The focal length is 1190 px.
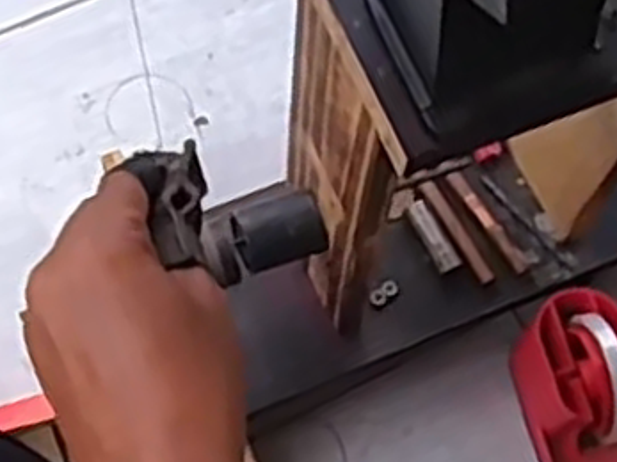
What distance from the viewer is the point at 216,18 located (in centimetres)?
99.7

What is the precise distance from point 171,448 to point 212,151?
0.554 metres

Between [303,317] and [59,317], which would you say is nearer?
[59,317]

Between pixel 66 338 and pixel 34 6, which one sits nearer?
pixel 66 338

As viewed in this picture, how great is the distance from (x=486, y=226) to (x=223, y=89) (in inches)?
10.06

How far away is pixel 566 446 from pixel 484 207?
0.180 metres

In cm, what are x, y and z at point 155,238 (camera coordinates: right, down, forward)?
(-6.3, 0.3, 48.6)

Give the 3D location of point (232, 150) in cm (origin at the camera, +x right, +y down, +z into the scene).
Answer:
(-6.2, -6.6, 96.6)

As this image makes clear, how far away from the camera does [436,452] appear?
0.863 m

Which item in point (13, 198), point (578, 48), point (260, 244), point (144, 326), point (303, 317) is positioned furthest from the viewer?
point (13, 198)

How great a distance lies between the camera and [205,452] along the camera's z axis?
0.432 m

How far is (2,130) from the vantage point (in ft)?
3.142

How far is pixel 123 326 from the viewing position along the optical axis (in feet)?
1.462

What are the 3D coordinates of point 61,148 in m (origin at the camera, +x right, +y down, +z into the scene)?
(-0.199, -0.066, 0.954)

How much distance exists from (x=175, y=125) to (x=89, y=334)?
532mm

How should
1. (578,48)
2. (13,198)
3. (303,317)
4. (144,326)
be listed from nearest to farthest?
(144,326), (578,48), (303,317), (13,198)

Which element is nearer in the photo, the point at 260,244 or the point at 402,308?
the point at 260,244

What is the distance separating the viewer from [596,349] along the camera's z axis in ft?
2.633

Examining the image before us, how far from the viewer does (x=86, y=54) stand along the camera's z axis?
3.249 ft

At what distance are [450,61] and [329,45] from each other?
8.1 cm

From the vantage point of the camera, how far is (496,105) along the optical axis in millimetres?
532

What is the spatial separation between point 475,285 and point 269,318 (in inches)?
5.90

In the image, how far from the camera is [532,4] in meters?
0.509
